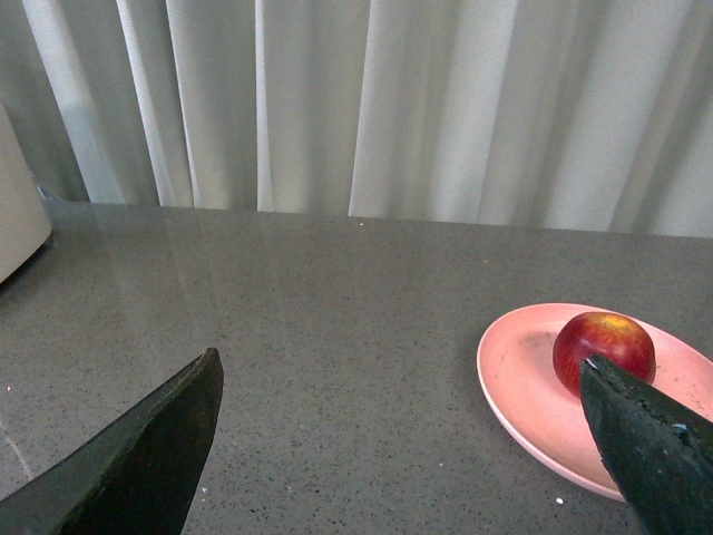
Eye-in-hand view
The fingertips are 23.5 cm off the tabletop.
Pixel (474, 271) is 0.0 cm above the tabletop.
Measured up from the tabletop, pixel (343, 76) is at 21.6 cm.
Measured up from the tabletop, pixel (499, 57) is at 24.9 cm.
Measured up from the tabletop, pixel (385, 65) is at 23.5 cm.
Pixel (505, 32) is 27.8 cm above the tabletop.
